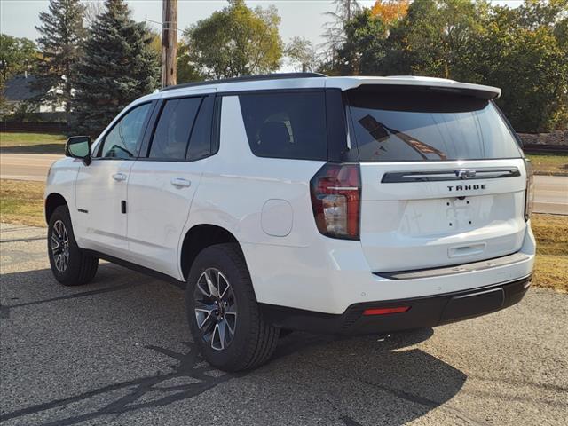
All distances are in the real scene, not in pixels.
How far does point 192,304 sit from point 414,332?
6.15ft

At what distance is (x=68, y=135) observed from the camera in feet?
136

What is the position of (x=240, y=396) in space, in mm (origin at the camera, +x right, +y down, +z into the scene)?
(-272, 1133, 3596)

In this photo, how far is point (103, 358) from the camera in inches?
165

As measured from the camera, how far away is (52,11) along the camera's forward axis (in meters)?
64.5

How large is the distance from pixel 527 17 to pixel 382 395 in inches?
1963

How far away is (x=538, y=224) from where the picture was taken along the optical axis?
999cm

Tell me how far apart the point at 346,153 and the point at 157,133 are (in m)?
2.17

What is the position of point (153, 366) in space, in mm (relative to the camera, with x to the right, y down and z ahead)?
(-915, 1070, 4066)

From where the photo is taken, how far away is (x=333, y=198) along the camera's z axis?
3219 millimetres

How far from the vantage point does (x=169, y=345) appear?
450 cm

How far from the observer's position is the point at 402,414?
11.1 ft

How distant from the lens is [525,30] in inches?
1549

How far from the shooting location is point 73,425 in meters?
3.23

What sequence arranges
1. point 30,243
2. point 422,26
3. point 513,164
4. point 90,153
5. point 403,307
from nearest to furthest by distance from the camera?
point 403,307 → point 513,164 → point 90,153 → point 30,243 → point 422,26

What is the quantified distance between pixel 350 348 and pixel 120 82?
33973mm

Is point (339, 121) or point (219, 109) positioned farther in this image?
point (219, 109)

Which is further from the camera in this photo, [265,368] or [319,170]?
[265,368]

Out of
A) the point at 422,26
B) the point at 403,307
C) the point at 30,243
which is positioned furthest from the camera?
the point at 422,26

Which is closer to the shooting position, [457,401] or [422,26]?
[457,401]

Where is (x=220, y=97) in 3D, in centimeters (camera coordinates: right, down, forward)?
(-47, -85, 427)

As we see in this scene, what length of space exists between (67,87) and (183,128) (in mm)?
67292

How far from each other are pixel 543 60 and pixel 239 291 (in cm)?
3763
